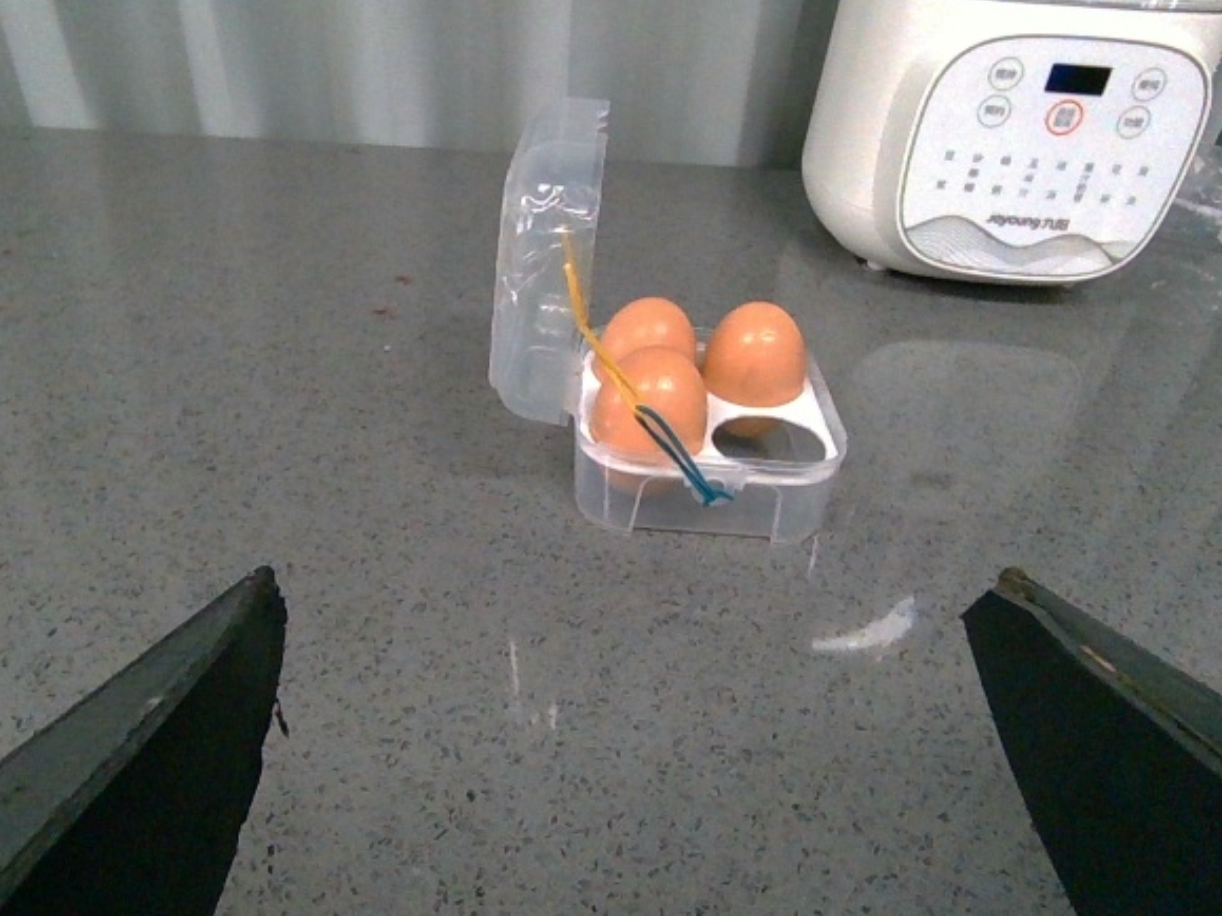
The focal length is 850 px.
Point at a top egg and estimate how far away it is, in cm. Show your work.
Position in the image: (756, 347)
Edges: (705, 354), (805, 354)
Size in pixels = 805 - 705 = 100 px
Real size ≈ 3.9 cm
Distance from the camera = focal length * real size / size in pixels = 850 * 3.9 / 100 = 33.1 cm
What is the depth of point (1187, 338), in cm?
48.6
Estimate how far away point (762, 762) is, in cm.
23.8
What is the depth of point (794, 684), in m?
0.262
